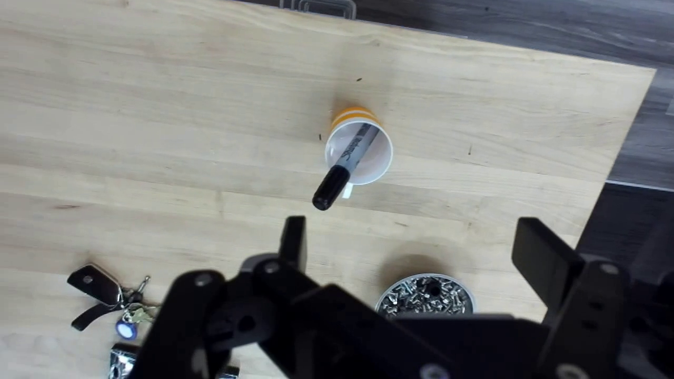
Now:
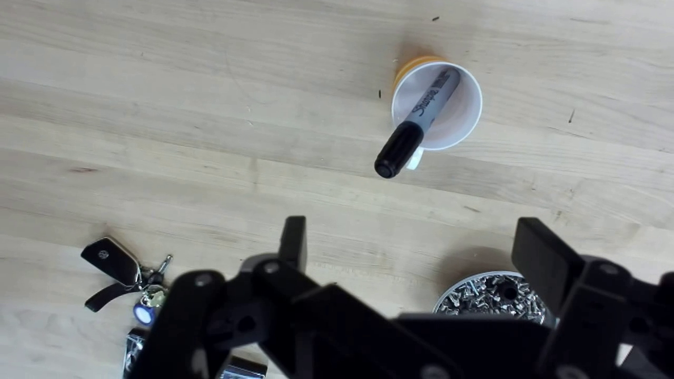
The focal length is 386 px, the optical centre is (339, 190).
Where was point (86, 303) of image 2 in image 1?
[73, 323]
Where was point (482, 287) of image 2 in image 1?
[414, 287]
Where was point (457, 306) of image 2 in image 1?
[395, 304]
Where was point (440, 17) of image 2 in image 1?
[363, 78]
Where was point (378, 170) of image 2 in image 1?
[315, 205]
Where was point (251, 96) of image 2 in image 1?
[214, 141]
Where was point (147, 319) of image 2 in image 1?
[129, 334]
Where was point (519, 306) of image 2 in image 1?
[445, 301]
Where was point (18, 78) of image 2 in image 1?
[7, 131]
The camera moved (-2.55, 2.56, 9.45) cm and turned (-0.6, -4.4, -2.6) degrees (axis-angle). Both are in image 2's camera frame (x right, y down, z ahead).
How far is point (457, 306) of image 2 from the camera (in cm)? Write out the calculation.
Same point in image 1: (395, 304)
Lens distortion: small
Without the rotation = (395, 304) rotated by (0.6, 4.4, 2.6) degrees = (420, 304)
Parallax in x = 420 - 457 = -37 px
Pixels from centre = 420 - 339 = 81 px
Depth = (focal length · move right - pixels from centre · move ahead) / parallax = (386 · (-2.55) - 81 · 9.45) / (-37) = (-984.3 - 765.45) / (-37) = -1749.75 / (-37) = 47.3 cm
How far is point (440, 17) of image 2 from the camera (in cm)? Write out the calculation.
Same point in image 1: (363, 78)
Lens distortion: small
Without the rotation = (363, 78) rotated by (0.6, 4.4, 2.6) degrees = (398, 75)
Parallax in y = 75 - 17 = 58 px
Pixels from centre = 75 - 190 = -115 px
Depth = (focal length · move down - pixels from centre · move ahead) / parallax = (386 · 2.56 - (-115) · 9.45) / 58 = (988.16 - (-1086.75)) / 58 = 2074.91 / 58 = 35.8 cm
